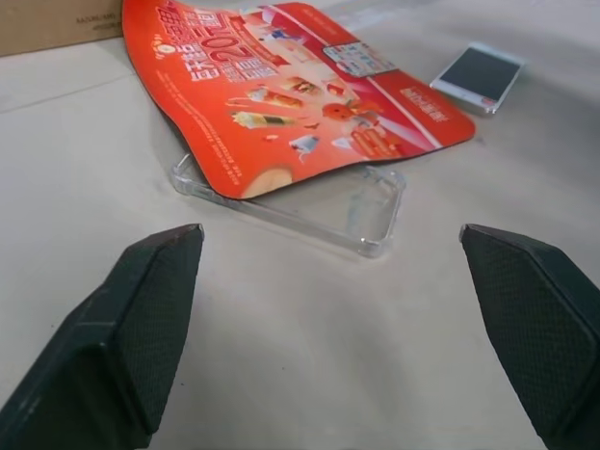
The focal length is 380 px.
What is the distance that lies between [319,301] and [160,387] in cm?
10.0

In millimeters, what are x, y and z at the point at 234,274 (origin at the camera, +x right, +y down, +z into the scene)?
(-29, 21, 168)

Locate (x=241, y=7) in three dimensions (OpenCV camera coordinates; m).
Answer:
(-0.057, -0.212, 0.367)

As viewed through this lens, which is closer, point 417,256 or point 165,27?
point 417,256

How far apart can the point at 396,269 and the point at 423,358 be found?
44 mm

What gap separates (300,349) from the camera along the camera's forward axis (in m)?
0.148

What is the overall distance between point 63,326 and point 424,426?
0.122 metres

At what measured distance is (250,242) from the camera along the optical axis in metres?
0.180

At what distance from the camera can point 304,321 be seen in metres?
0.156

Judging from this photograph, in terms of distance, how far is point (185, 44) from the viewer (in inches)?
11.65

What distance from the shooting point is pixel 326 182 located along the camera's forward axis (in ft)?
0.699

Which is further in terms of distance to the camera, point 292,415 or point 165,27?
point 165,27

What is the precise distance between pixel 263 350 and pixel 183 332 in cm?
6.7

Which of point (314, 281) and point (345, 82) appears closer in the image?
point (314, 281)

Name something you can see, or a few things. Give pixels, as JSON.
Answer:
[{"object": "clear plastic phone case", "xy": [318, 203]}]

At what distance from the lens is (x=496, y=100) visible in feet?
0.974

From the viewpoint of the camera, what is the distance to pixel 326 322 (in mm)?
157

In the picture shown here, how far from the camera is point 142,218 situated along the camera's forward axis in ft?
0.596
